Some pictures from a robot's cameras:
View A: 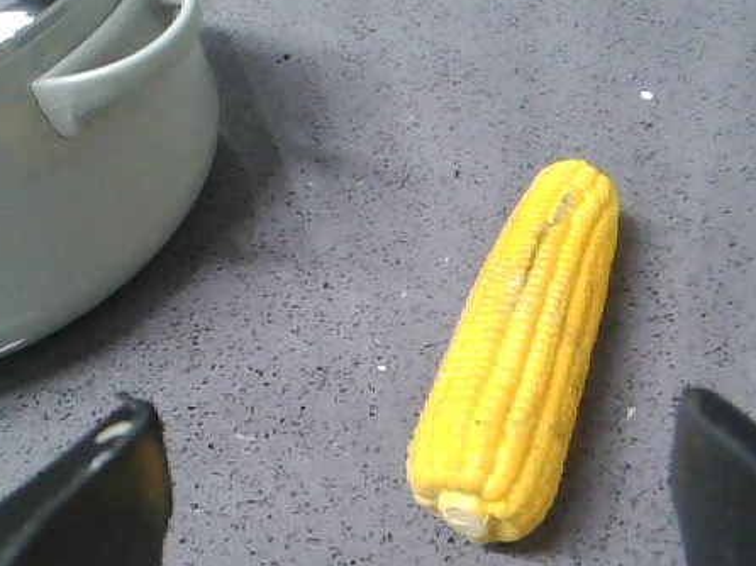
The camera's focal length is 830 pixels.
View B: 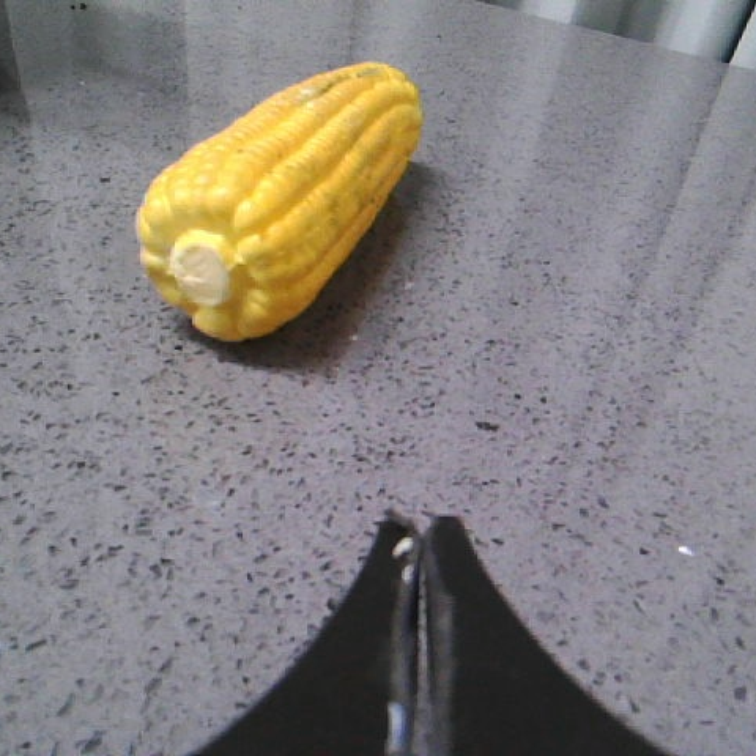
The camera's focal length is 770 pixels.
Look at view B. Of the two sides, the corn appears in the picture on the left.
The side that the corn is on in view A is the right.
